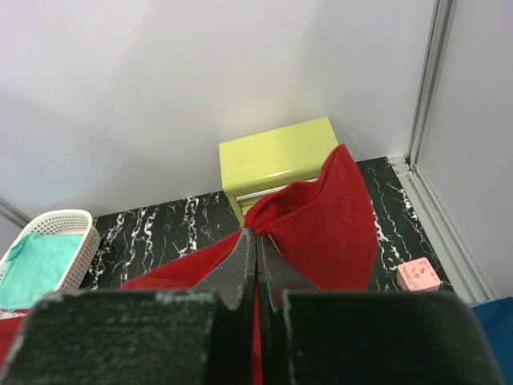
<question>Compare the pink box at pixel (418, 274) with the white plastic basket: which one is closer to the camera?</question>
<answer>The pink box</answer>
